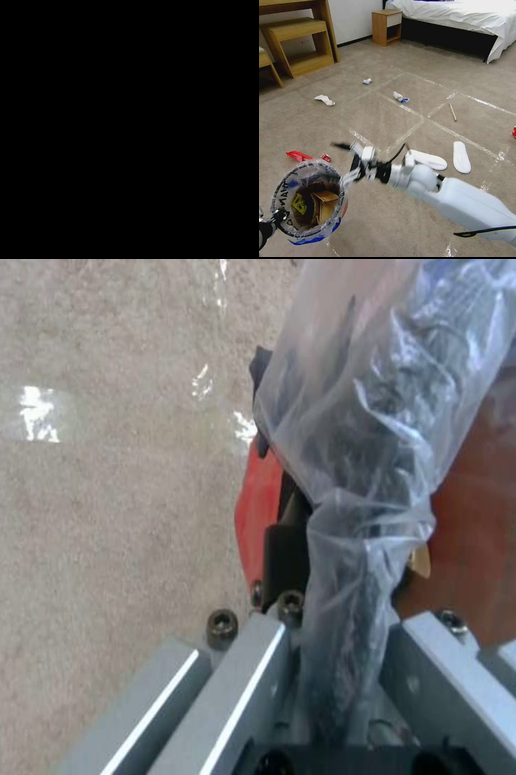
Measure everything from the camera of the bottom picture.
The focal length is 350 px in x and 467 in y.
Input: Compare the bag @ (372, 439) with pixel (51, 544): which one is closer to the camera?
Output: the bag @ (372, 439)
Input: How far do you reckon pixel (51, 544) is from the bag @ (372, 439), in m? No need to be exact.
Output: 0.38 m
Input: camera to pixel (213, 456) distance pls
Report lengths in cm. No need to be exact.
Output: 43 cm
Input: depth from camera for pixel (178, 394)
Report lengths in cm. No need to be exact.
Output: 42 cm
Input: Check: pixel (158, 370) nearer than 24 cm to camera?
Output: no
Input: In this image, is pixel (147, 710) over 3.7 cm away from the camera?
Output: yes
